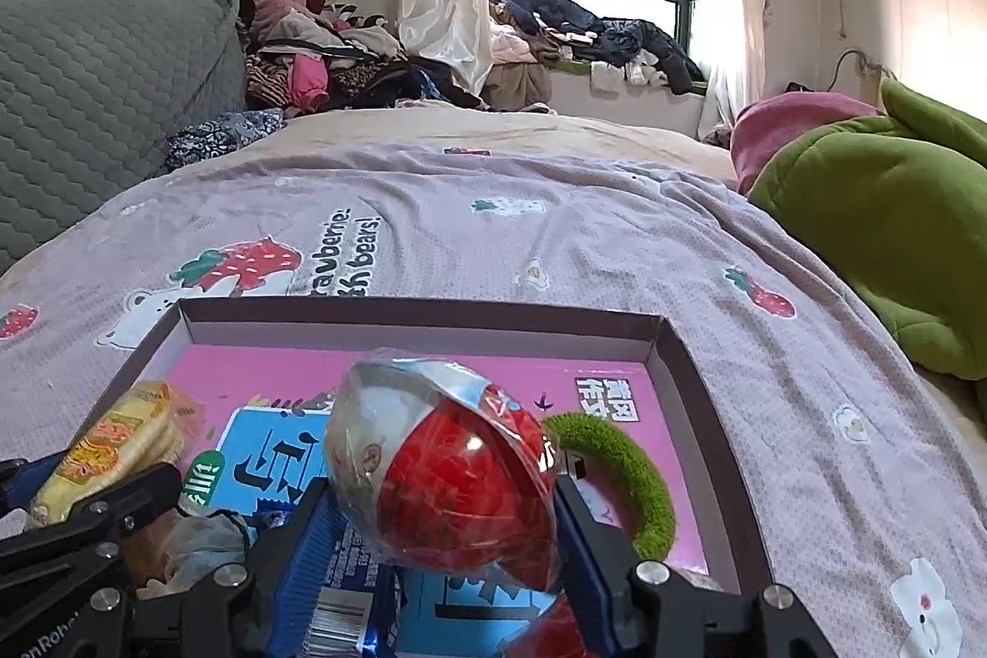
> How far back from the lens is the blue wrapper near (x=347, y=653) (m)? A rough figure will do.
0.11
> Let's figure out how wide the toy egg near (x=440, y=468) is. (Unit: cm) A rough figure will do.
5
